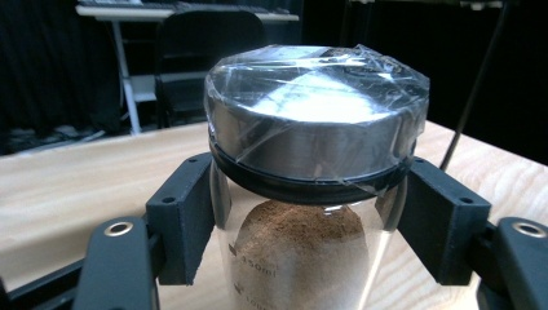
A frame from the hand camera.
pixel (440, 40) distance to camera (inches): 44.7
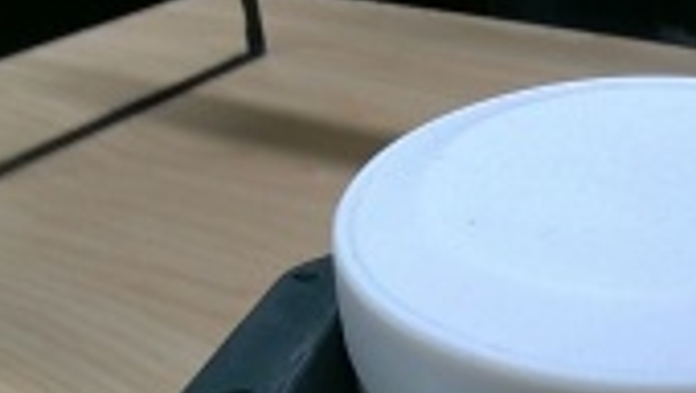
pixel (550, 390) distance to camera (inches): 2.4
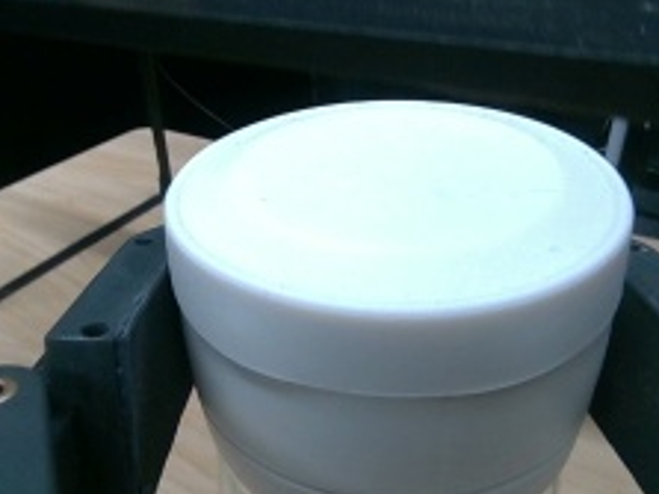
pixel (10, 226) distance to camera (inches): 21.7
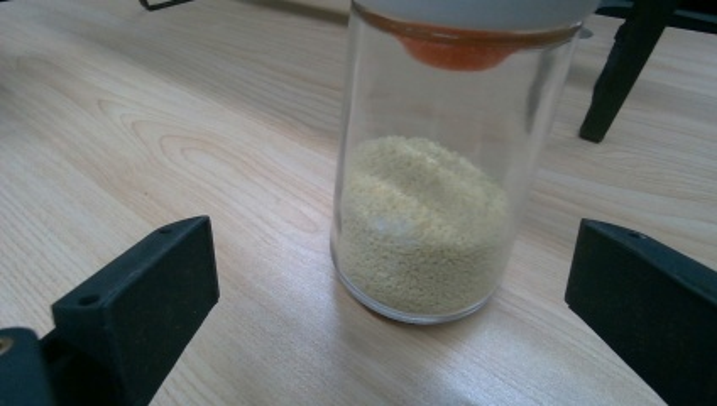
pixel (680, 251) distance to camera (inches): 9.0
